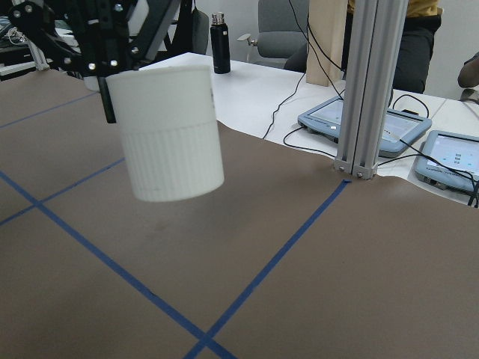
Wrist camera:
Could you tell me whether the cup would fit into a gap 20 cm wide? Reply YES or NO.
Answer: YES
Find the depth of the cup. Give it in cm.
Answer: 27.9 cm
